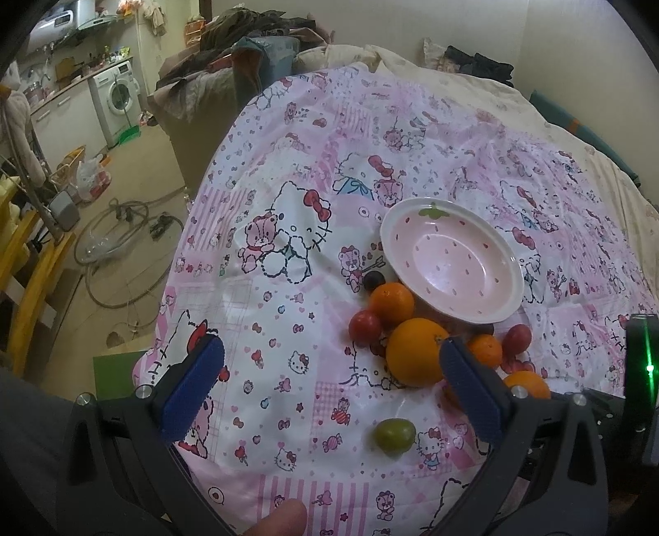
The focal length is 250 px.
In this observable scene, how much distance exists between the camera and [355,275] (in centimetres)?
26.5

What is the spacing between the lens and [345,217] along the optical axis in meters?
0.301

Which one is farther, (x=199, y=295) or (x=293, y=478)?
(x=199, y=295)

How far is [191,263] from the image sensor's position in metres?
0.283

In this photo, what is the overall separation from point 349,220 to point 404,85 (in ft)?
2.061

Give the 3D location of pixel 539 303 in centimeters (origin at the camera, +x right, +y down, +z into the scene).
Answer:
(28.5, 5.3, 25.7)

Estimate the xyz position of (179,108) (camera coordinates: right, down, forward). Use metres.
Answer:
(-0.443, -0.457, 0.539)

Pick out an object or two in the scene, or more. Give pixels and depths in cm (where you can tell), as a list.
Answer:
- green light (649, 367)
- washing machine (117, 88)
- pink Hello Kitty cloth (288, 231): 27.5 cm
- yellow chair (37, 295)
- plate (513, 294): 24.4 cm

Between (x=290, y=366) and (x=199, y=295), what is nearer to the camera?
(x=290, y=366)

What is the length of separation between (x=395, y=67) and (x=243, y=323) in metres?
0.980

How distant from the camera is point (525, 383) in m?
0.153

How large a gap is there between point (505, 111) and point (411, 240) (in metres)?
1.099

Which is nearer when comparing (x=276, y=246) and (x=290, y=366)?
(x=290, y=366)

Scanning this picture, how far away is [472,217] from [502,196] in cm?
14.3

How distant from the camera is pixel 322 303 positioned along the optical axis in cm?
23.8

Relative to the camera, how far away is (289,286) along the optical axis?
0.779 feet

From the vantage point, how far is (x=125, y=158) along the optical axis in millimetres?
1382

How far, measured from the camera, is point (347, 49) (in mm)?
713
